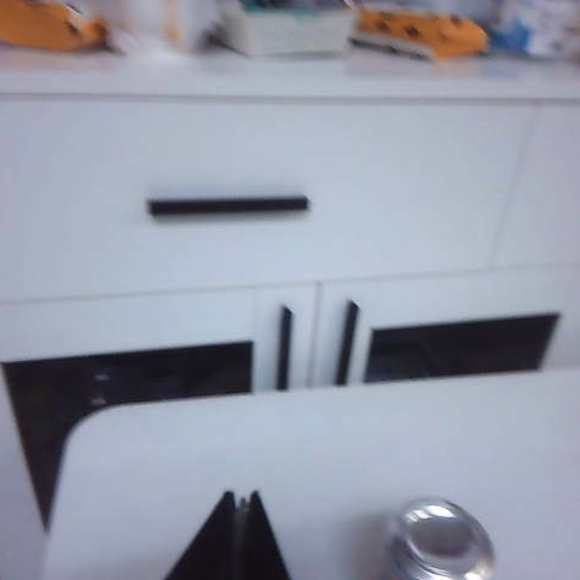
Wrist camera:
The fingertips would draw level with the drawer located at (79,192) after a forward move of 40 cm.
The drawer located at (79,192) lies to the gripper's left.
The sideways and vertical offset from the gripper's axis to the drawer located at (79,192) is 18 cm left and 8 cm down.
